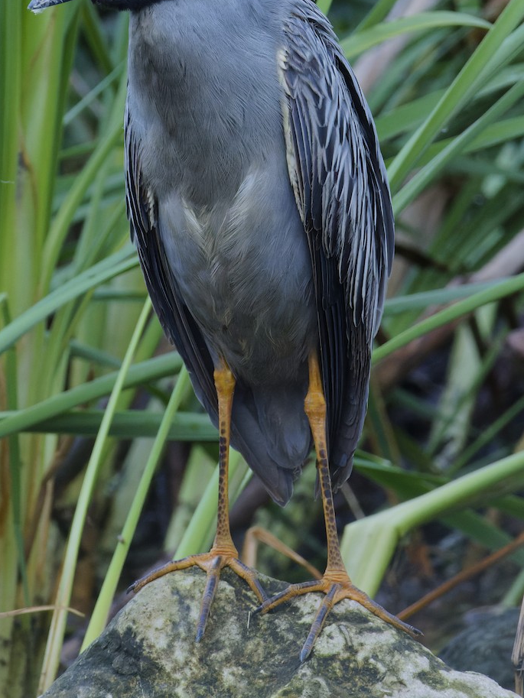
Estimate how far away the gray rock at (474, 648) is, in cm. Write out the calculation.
Edges: (512, 608), (512, 690)
Real size ≈ 4.4 cm
Apparent size = 690 − 608 = 82 px
Focal length ≈ 17470 px
Distance from the camera = focal length × real size / apparent size = 17470 × 4.4 / 82 = 937.4 cm
